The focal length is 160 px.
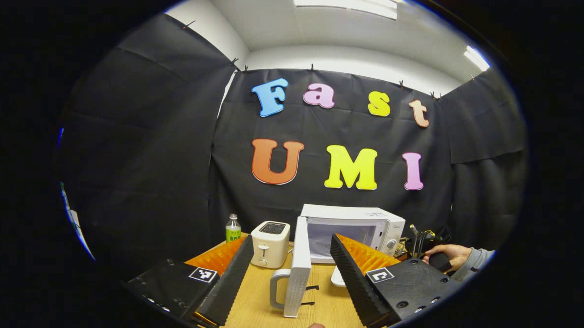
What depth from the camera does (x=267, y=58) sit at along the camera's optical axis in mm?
1104

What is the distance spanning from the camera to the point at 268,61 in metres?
1.094

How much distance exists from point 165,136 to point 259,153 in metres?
0.534

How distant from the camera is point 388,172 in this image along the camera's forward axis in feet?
2.723

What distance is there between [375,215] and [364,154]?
1.577 ft

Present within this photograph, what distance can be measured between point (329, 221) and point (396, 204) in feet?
1.953

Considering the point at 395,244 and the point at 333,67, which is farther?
the point at 333,67

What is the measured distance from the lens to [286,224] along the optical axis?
1.999 ft

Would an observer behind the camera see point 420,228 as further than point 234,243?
Yes

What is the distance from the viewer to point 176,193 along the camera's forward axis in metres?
0.613

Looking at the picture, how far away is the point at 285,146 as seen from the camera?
90.0 centimetres

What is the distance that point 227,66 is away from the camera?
2.733ft

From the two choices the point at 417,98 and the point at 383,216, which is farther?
the point at 417,98

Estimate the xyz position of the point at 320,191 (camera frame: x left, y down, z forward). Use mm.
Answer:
(-158, 174, 852)

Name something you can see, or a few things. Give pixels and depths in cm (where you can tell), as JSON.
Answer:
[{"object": "white toaster", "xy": [269, 243], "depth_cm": 43.4}, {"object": "white microwave", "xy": [353, 226]}, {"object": "green-labelled bottle", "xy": [233, 229], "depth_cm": 48.9}]

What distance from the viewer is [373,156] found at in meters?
0.867

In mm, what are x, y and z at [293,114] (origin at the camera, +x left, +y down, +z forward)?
(-8, -354, 942)

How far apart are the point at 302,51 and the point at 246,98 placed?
838mm
